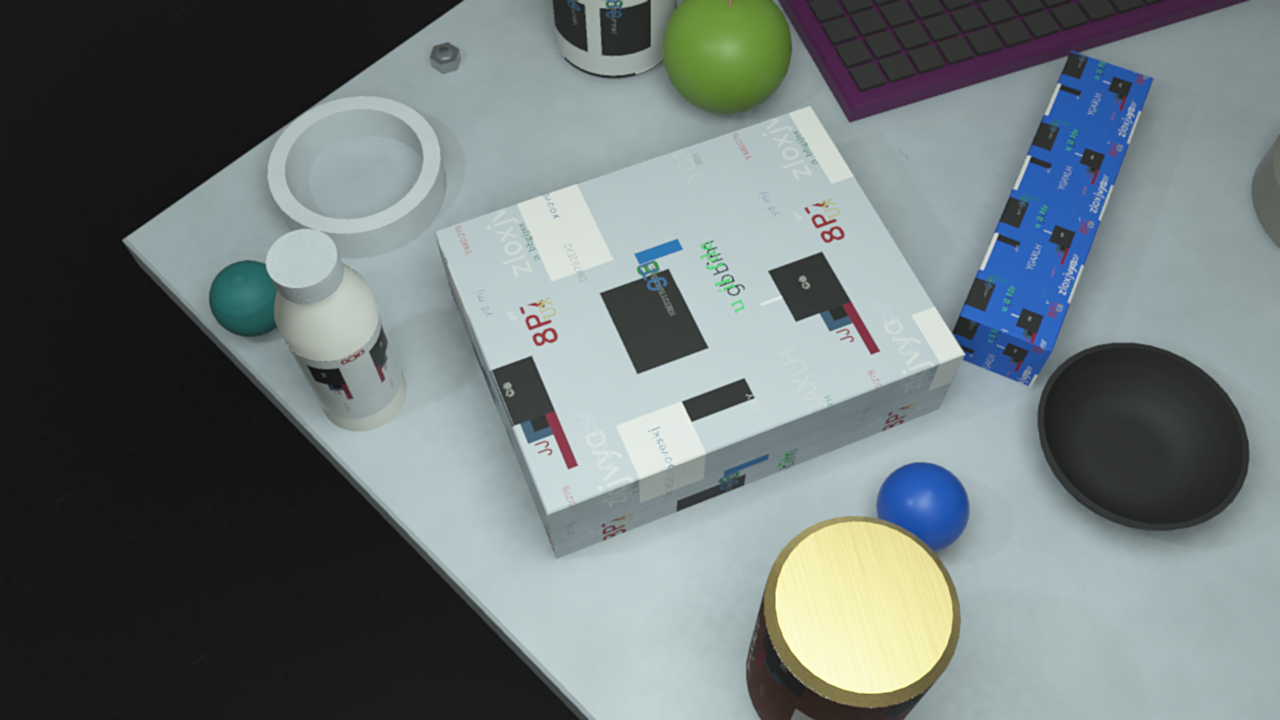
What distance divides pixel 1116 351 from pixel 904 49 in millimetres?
226

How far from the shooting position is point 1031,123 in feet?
2.299

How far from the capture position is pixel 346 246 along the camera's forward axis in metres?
0.649

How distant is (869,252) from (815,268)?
0.028 metres

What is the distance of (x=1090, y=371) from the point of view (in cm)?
60.1

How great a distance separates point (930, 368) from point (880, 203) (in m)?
0.148

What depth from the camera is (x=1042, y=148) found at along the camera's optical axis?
0.642 m

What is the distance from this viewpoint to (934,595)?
453 mm

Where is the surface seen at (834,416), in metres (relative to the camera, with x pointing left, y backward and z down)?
(-0.091, -0.562, 0.026)

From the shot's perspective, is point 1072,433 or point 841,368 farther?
point 1072,433

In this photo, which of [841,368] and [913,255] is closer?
[841,368]

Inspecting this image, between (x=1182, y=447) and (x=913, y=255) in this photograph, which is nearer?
(x=1182, y=447)

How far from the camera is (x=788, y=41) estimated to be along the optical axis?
669 mm

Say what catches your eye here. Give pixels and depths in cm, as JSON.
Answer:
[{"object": "ball", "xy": [925, 503], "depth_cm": 54.3}, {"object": "can", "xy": [851, 624], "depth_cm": 44.8}]

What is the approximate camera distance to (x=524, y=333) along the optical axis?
56.7 cm

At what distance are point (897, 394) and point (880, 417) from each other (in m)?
0.021

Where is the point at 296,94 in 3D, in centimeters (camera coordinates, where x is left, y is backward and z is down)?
(50.4, -176.6, -39.0)

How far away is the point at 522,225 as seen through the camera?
0.597 m
